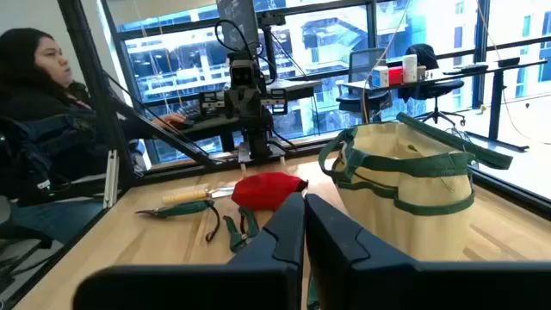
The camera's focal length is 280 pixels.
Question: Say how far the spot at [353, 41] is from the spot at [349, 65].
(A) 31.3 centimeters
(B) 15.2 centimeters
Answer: A

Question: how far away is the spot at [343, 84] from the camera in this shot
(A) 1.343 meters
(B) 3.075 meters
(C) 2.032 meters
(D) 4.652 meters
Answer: B

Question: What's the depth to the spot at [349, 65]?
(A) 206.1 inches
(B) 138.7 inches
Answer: B

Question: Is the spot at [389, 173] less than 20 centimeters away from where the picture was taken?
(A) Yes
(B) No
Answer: B

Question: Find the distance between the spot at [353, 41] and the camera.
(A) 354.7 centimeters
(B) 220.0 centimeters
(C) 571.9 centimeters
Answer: A

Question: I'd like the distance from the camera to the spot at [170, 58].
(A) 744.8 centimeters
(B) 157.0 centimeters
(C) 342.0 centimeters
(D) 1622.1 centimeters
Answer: C

